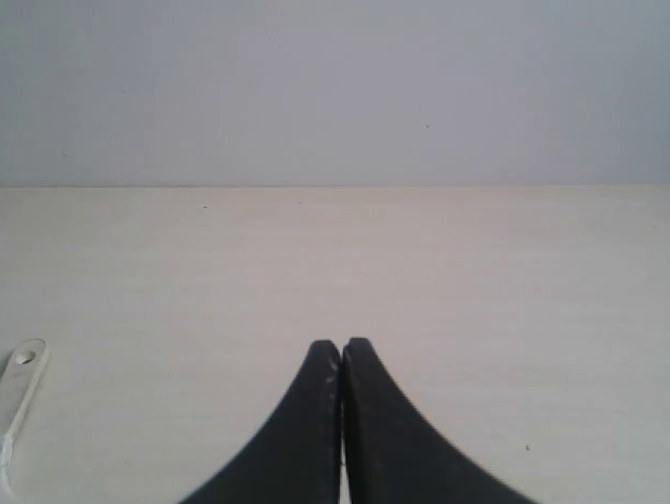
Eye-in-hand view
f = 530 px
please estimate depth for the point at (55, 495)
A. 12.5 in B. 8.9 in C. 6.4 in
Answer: A. 12.5 in
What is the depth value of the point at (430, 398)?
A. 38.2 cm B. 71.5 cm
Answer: A. 38.2 cm
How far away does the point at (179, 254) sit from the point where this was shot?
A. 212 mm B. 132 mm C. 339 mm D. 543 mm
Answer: D. 543 mm
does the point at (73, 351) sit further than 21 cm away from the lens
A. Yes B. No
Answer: A. Yes
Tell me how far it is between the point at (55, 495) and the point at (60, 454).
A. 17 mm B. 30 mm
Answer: B. 30 mm
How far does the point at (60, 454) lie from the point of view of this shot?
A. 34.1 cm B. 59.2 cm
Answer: A. 34.1 cm
